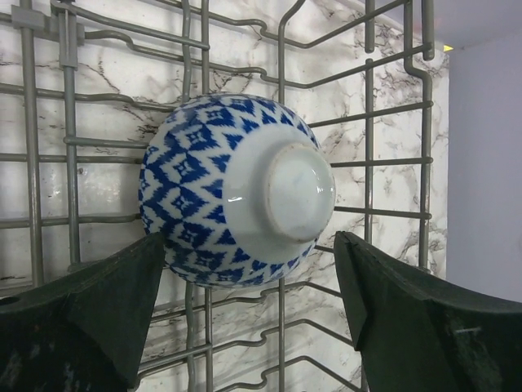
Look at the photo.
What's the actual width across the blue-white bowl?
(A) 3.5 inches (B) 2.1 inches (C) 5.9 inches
A
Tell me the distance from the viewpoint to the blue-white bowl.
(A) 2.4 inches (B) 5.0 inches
B
